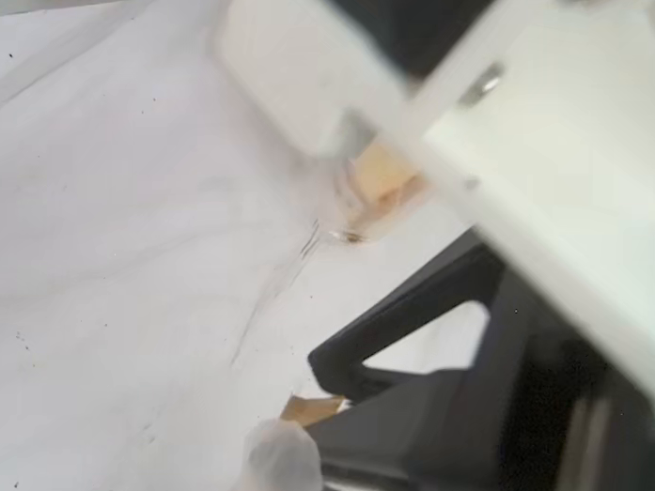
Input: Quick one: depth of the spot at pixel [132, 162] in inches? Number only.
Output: 18.1
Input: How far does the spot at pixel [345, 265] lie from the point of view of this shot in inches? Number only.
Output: 19.3
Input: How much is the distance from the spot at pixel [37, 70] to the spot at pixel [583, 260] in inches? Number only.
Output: 18.8
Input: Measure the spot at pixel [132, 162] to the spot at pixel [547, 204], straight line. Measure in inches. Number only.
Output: 16.4
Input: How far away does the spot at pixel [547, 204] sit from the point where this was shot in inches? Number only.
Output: 3.3
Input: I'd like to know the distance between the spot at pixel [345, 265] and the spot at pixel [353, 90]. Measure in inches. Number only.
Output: 16.4
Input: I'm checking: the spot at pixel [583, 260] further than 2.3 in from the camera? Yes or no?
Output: Yes.
